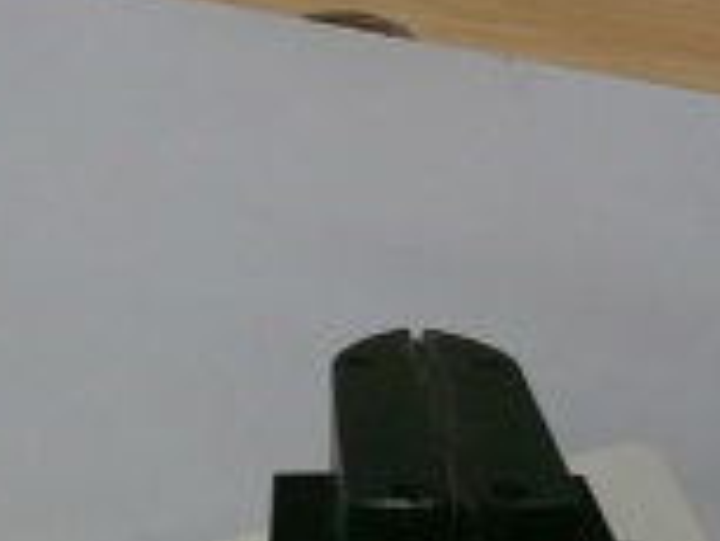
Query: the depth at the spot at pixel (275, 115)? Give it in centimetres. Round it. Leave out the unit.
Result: 24
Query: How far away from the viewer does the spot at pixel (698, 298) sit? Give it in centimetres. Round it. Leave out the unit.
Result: 20
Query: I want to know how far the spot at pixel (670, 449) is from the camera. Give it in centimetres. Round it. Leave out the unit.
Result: 17
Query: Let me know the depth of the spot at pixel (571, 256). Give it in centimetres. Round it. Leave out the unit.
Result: 21
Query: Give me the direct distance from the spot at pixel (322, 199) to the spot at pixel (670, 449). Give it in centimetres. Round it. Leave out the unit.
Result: 9
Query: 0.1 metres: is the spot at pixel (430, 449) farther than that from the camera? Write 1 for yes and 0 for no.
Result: 0
